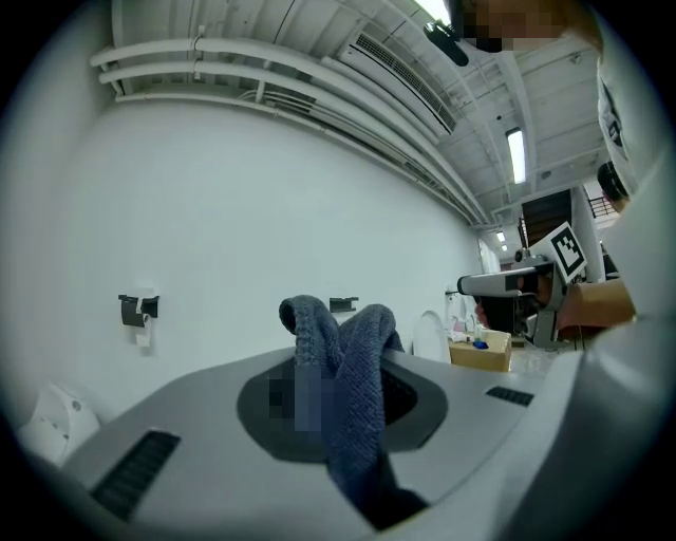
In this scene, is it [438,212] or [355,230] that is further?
[438,212]

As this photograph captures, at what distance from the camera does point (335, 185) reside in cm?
115.5

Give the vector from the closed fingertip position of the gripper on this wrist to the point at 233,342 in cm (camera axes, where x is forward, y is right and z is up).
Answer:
(55.6, -52.3, -32.6)

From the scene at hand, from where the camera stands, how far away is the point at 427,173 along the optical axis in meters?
1.783

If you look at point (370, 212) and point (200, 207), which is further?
point (370, 212)

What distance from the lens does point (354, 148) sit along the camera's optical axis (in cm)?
136.3

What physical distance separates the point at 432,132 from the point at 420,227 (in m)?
1.063

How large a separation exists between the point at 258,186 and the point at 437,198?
272.4 centimetres

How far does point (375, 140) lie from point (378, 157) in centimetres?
18.4

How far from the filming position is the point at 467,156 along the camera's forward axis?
165.7 cm

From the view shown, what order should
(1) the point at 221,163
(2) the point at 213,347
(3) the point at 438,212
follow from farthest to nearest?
(3) the point at 438,212 → (1) the point at 221,163 → (2) the point at 213,347

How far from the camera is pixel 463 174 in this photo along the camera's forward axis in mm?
2054

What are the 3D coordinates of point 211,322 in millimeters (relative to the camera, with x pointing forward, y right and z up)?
(628, -607, -272)

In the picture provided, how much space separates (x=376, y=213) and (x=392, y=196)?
1.330ft

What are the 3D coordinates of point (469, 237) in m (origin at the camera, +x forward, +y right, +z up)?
(3.144, 3.160, 0.707)

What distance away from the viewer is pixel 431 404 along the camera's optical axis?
0.042 metres

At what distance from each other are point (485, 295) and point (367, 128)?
1653mm

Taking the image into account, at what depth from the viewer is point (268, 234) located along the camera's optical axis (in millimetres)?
847

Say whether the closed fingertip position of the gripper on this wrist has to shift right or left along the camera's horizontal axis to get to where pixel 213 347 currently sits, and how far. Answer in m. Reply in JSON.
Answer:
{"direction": "left", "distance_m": 0.609}

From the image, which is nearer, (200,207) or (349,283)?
(200,207)

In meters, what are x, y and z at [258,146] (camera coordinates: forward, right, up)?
(0.859, -0.536, 0.815)

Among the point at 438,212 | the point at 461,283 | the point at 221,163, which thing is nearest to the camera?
the point at 461,283

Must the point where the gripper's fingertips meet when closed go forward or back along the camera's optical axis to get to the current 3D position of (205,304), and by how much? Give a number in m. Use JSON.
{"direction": "forward", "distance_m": 0.516}

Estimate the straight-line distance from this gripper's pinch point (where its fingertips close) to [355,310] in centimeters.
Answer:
100.7

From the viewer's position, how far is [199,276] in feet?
2.062

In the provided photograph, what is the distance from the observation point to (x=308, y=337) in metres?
0.076

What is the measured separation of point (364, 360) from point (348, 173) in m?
1.453
